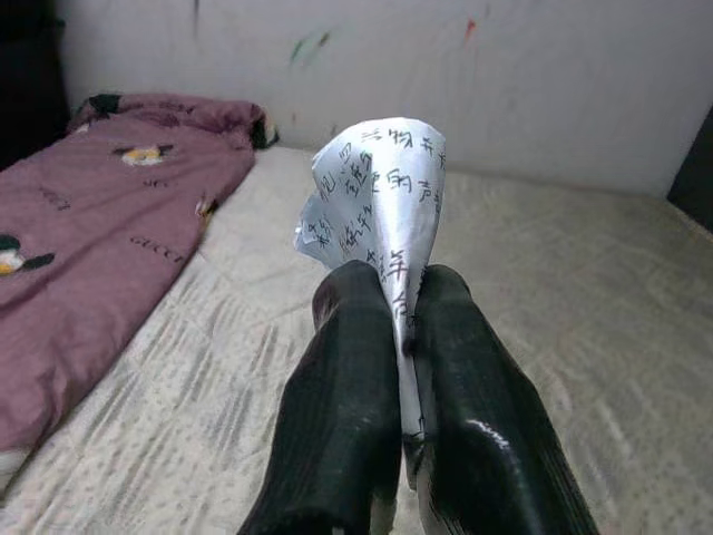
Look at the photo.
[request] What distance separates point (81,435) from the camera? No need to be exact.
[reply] 474 millimetres
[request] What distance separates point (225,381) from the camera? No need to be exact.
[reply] 554 millimetres
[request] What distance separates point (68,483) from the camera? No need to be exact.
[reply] 431 millimetres
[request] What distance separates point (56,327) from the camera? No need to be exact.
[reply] 552 millimetres
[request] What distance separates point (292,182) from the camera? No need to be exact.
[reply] 1086 millimetres
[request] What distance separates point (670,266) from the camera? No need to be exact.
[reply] 963 millimetres
